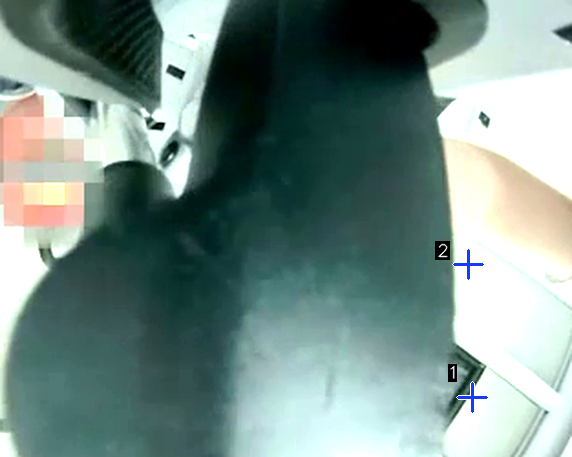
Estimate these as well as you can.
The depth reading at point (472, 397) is 1.77m.
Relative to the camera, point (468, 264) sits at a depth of 2.31m.
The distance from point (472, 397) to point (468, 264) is 1.13m.
